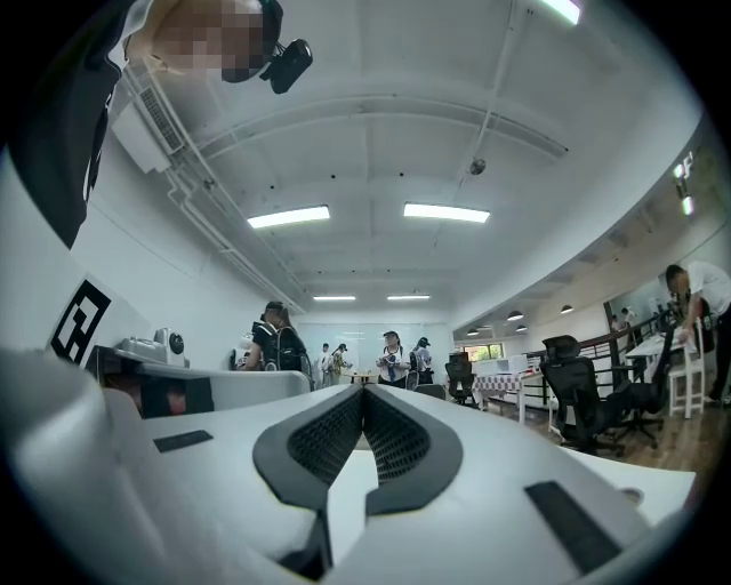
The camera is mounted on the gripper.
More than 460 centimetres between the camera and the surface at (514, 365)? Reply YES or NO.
NO
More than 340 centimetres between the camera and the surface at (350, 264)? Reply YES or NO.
YES
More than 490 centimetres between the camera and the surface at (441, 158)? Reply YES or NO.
NO
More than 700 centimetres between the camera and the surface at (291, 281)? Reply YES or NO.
NO
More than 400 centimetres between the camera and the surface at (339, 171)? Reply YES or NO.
NO
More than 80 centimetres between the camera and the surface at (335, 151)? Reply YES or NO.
YES
